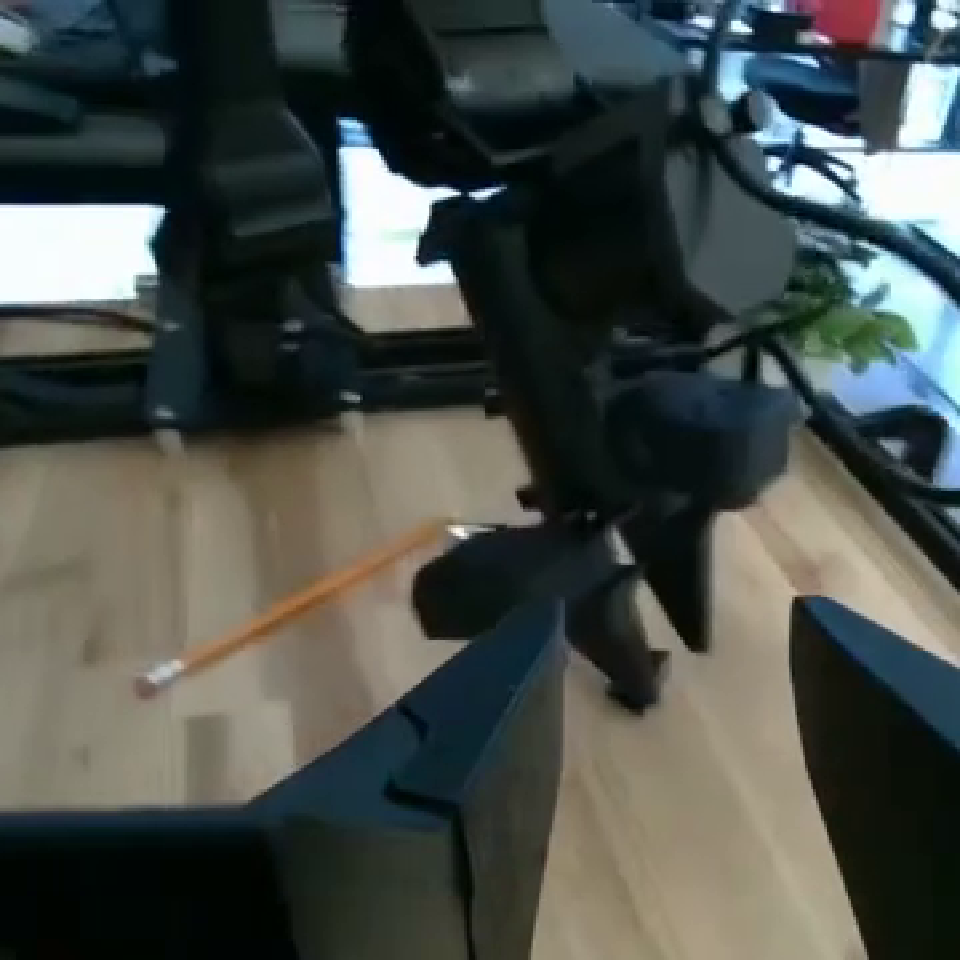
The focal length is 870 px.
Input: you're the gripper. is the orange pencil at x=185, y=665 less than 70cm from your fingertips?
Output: Yes.
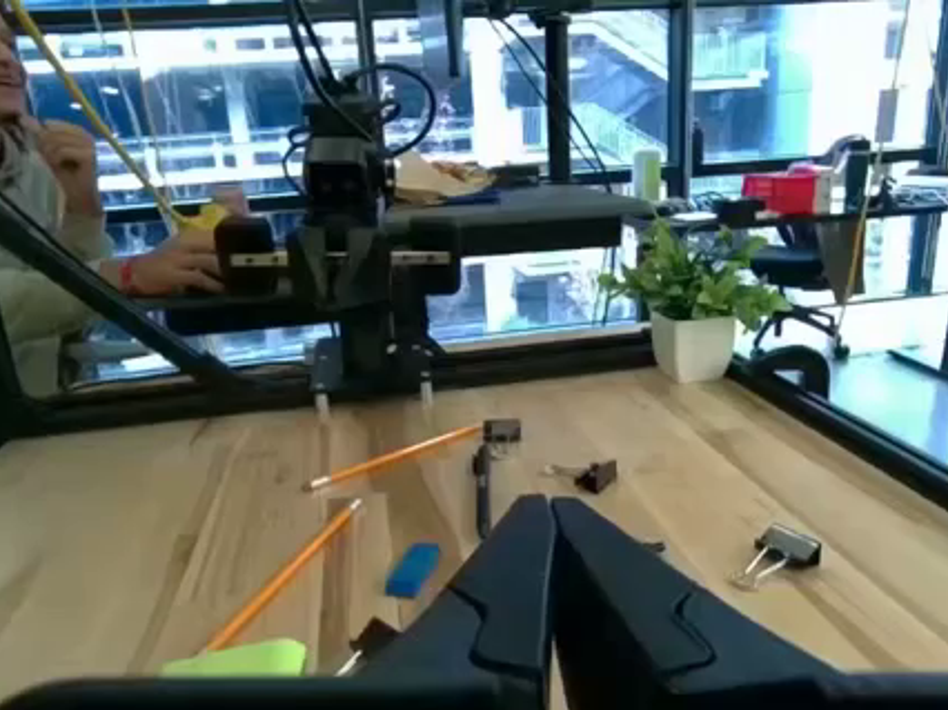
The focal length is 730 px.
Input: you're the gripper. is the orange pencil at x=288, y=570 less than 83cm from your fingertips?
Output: Yes.
